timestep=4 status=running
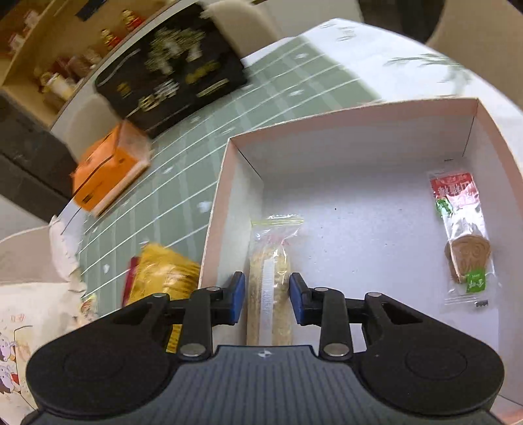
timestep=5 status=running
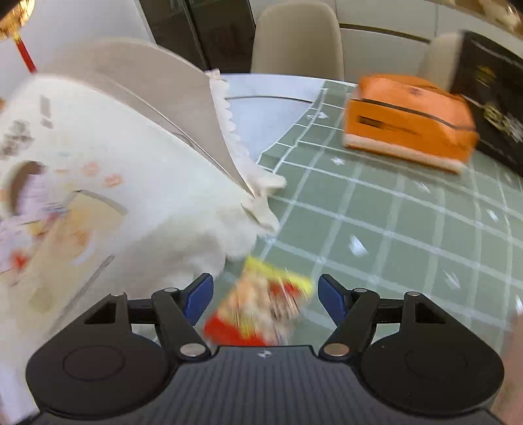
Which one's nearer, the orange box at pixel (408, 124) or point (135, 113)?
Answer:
Point (135, 113)
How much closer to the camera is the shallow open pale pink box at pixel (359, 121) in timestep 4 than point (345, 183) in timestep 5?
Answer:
9.3 centimeters
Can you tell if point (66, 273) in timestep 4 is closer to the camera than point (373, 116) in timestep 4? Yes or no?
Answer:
No
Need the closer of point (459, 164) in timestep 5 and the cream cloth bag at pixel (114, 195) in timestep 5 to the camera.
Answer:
The cream cloth bag at pixel (114, 195) in timestep 5
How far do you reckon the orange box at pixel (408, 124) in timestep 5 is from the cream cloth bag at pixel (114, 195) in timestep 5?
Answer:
27.8 centimeters
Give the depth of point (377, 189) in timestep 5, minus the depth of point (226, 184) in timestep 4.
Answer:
6.1 centimeters
